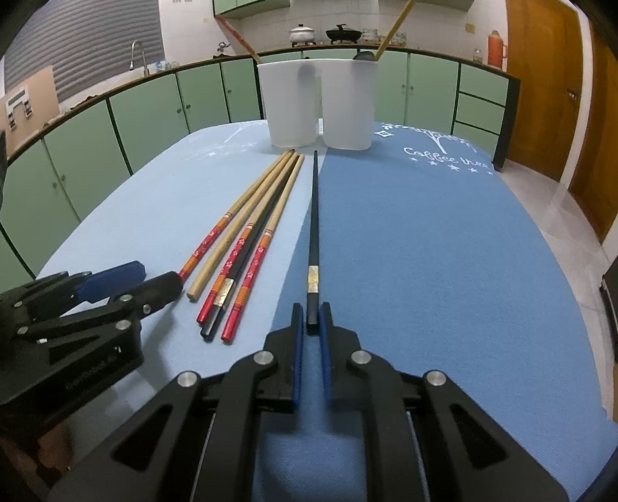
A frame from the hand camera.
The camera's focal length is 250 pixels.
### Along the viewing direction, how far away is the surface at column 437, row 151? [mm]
298 mm

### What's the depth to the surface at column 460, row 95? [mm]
1197 mm

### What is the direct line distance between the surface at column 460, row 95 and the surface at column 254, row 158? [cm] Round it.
174 cm

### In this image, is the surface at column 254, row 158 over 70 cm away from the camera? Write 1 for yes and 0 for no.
0

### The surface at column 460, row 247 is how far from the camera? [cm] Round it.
16 cm

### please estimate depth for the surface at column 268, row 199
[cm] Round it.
21 cm

